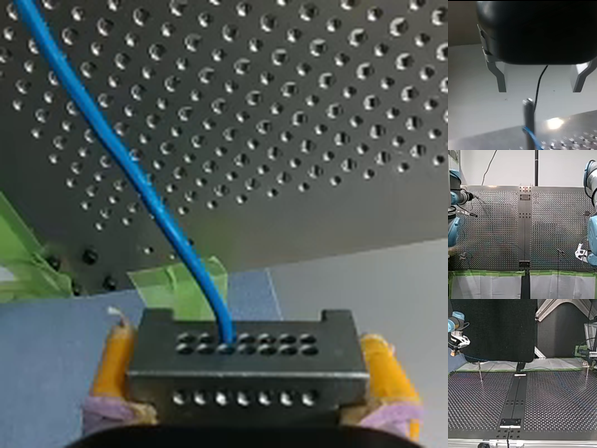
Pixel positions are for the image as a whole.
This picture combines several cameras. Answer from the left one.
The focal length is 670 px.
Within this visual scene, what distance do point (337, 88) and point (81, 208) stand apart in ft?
0.607

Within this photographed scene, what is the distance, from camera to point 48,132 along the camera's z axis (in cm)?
39.8

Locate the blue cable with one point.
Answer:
[99,126]

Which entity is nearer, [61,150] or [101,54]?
[101,54]

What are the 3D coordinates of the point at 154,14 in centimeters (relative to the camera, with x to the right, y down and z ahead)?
(-3.4, -10.4, 34.0)

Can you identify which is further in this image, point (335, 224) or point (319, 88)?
point (335, 224)

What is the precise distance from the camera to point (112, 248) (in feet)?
1.537

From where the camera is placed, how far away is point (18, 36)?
1.165 ft

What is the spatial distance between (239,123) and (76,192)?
0.394 ft

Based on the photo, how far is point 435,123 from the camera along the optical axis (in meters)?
0.373

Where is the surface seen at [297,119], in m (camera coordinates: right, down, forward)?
(0.041, -0.059, 0.378)

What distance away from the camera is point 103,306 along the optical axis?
25.21 inches

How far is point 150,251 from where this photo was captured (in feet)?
1.539

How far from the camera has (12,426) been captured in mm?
680

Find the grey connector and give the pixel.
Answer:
(244, 382)

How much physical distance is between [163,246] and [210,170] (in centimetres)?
7.7

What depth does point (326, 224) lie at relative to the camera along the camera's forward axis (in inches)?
17.13

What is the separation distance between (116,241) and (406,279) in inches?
18.40

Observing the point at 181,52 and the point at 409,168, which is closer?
the point at 181,52
